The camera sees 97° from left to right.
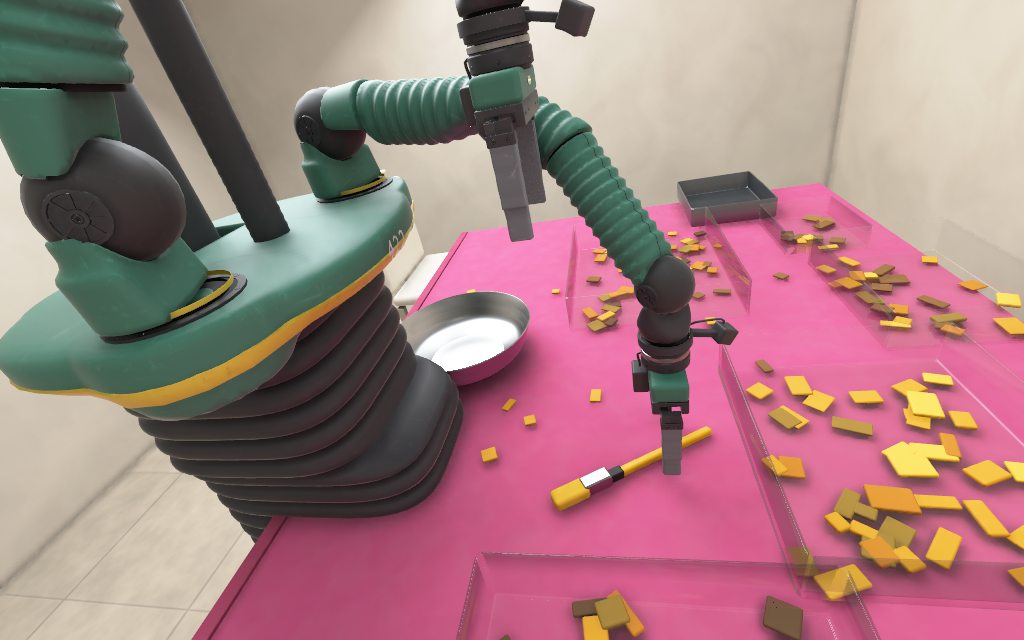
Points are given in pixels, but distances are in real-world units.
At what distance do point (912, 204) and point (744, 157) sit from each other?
0.917 metres

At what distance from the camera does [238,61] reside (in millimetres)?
2778

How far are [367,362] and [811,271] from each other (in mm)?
1006

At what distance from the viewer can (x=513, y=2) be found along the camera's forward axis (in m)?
0.401

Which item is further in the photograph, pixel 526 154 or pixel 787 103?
pixel 787 103

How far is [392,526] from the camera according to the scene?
68.6 centimetres

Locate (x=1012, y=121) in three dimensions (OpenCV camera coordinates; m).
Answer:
(1.561, -0.619, 1.405)

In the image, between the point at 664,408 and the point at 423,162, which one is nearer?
the point at 664,408

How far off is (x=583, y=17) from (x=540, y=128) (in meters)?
0.167

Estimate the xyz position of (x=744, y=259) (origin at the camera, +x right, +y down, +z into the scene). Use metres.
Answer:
(0.600, -0.156, 1.163)

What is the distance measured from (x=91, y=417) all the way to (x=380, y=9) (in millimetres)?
2508

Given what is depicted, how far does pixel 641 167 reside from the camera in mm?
2742

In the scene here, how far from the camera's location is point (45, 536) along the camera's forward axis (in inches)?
72.22

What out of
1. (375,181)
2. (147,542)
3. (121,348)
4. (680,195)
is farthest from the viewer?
(147,542)

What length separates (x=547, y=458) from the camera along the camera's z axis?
2.420 feet

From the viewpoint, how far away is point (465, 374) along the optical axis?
2.847ft

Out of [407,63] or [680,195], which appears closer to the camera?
[680,195]

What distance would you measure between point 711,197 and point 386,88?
1.280 m

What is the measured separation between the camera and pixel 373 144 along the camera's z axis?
2924 mm

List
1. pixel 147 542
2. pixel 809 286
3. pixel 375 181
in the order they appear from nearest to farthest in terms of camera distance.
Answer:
1. pixel 375 181
2. pixel 809 286
3. pixel 147 542

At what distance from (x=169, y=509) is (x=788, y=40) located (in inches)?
142.75

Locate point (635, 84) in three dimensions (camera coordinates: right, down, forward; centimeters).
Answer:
(68.9, -131.4, 251.3)

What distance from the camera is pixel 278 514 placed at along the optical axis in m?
0.740
